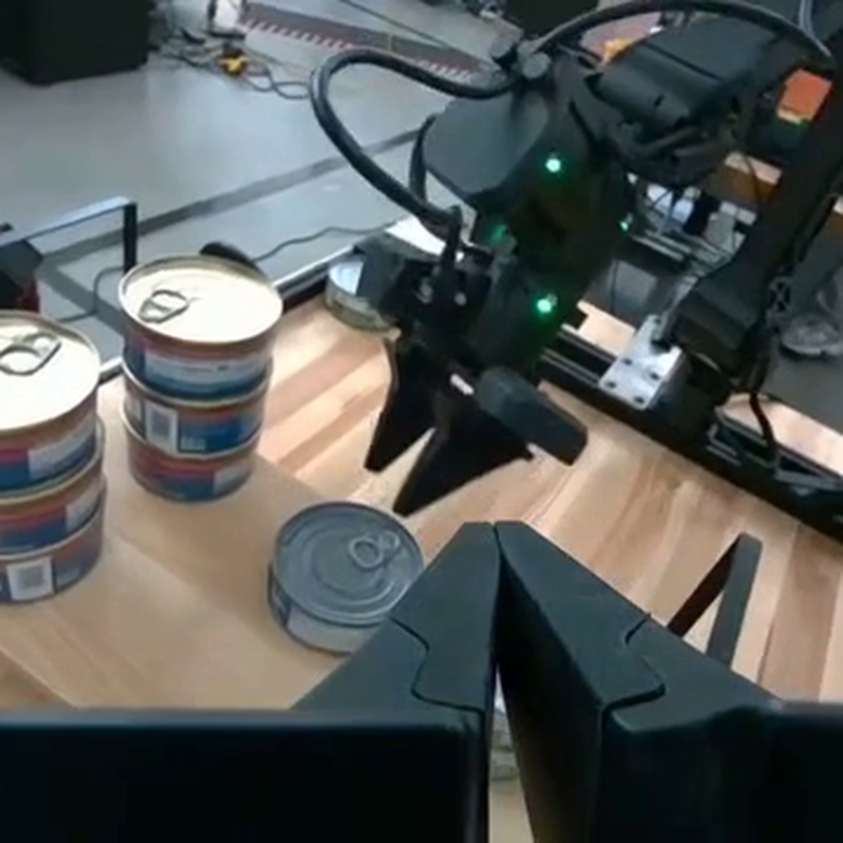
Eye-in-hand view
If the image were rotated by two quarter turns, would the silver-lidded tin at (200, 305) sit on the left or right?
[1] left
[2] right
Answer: [2] right
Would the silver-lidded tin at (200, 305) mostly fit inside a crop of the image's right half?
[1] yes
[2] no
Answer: [2] no
